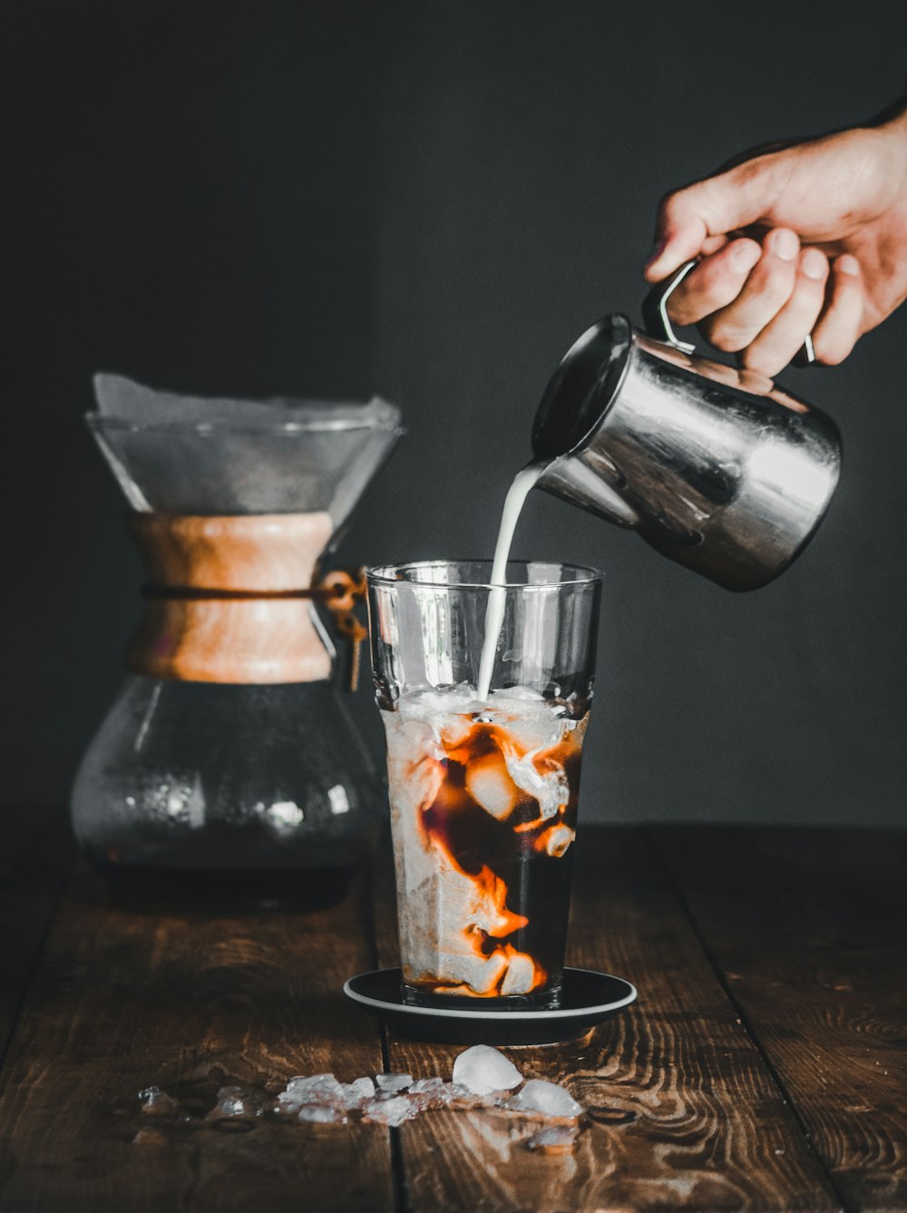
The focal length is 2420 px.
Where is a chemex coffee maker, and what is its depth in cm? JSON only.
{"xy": [236, 651], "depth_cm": 102.2}
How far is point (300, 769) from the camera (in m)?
1.02
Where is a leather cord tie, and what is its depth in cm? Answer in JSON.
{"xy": [324, 591], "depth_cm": 104.5}
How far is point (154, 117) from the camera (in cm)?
133.7
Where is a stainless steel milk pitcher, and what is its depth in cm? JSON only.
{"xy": [686, 452], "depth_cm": 90.6}
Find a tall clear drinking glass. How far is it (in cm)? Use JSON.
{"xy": [482, 767], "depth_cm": 85.4}
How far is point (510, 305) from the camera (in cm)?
136.2
